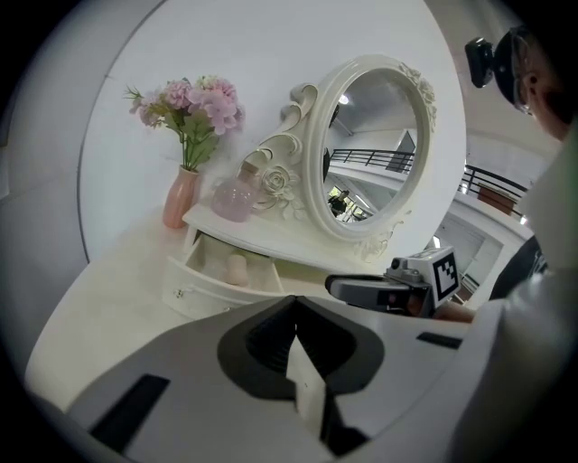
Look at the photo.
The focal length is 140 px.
> nearer the camera? pixel 324,295 or pixel 230,291
pixel 230,291
> How much farther from the camera is pixel 348,231 than pixel 413,271? Use millimeters.
288 mm
> Who's closer to the camera, pixel 178,235 or pixel 305,183?
pixel 178,235
> does pixel 258,230 exceed 170 mm in distance from the camera
Return a boolean.
true
> Based on this photo, what's the distance between pixel 178,235 and pixel 348,231? Use millimeters.
473 mm
